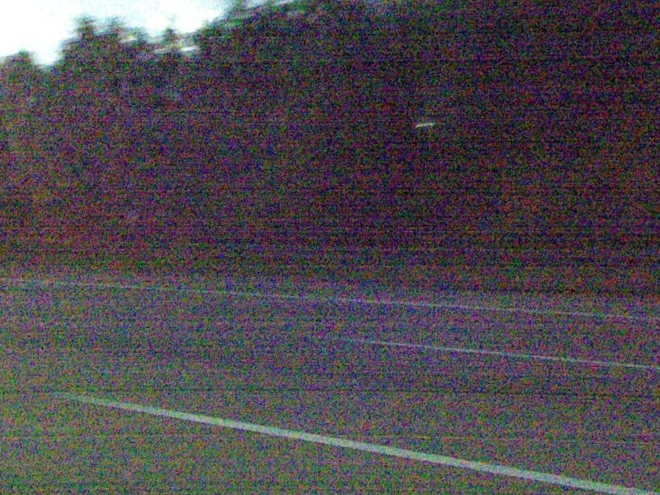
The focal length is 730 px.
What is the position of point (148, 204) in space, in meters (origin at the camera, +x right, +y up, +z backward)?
(-10.95, 2.47, -43.11)

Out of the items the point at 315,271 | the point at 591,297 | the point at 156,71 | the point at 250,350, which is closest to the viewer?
the point at 250,350

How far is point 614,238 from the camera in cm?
2805

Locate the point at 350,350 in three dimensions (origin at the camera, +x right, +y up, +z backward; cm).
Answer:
(21, -113, -857)

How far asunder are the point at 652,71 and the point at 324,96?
14.3 m

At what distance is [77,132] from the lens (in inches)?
1895

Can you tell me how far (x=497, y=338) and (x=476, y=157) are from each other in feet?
73.4

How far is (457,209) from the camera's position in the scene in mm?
30301

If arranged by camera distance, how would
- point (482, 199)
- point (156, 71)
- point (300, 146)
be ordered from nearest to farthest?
point (482, 199)
point (300, 146)
point (156, 71)

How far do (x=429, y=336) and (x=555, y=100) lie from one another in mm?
27665

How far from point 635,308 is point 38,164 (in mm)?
52659

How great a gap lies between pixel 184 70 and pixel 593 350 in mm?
44016

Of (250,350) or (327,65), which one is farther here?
(327,65)

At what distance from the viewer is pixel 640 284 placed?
15.4m

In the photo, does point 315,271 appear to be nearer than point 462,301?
No

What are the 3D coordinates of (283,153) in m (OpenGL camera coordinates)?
(-2.38, 4.45, -36.07)

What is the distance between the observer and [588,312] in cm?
1219

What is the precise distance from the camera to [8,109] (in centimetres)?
5499

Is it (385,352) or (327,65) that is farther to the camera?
(327,65)

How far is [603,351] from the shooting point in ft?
28.8

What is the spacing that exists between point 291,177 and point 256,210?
242 cm

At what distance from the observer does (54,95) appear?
2012 inches

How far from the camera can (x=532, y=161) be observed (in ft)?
96.4
